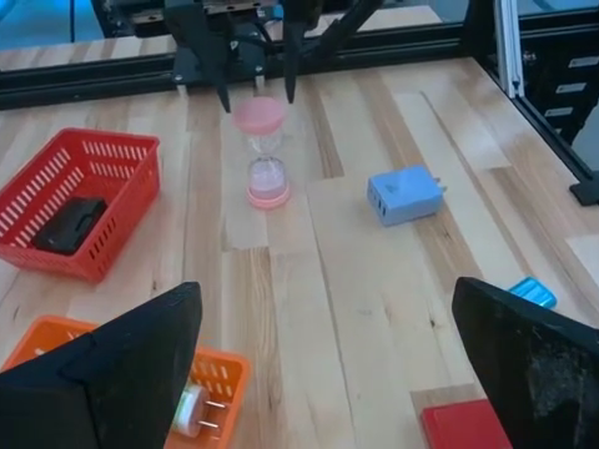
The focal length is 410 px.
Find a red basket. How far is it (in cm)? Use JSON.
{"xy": [63, 198], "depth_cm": 41.7}
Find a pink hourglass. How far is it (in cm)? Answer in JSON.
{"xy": [262, 149], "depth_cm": 36.3}
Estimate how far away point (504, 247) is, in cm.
35.9
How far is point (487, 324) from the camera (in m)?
0.091
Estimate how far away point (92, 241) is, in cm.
32.6
